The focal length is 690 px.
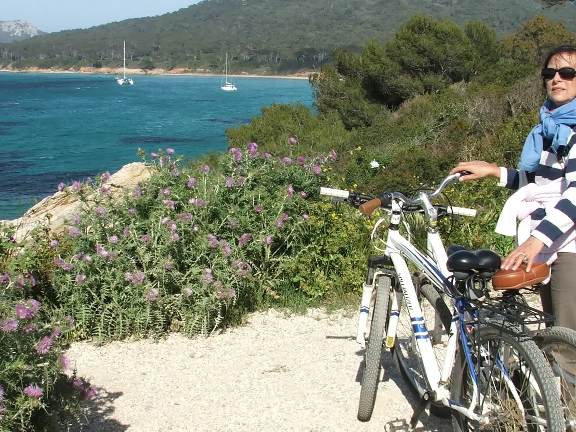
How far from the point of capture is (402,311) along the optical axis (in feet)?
15.6

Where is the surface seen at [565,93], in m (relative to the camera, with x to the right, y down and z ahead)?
(1.18, -0.52, 2.95)

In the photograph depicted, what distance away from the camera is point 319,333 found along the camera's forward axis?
494 cm

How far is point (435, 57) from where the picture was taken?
104ft

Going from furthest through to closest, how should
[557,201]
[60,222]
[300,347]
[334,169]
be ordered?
[334,169], [60,222], [300,347], [557,201]

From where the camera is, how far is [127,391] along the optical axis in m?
4.07

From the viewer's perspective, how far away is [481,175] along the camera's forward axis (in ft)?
11.4

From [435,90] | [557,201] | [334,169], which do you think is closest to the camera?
[557,201]

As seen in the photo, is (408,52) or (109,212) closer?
(109,212)

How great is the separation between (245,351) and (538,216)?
2.38m

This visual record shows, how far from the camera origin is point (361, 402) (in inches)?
144

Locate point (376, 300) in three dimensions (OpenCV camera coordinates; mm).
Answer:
(465, 444, 3621)

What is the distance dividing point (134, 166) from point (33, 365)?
12.9 meters

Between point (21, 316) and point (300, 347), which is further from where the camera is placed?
point (300, 347)

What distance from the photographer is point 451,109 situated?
682 inches

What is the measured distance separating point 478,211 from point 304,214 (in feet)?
5.80

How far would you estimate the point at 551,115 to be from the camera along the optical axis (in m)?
2.91

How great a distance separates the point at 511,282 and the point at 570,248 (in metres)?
0.42

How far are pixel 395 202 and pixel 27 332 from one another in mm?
1827

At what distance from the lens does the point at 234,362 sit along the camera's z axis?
4481mm

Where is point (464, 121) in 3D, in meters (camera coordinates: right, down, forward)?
(3.57, -1.90, 13.95)

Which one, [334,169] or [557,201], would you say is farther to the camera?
[334,169]

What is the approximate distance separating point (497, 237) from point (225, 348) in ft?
9.36
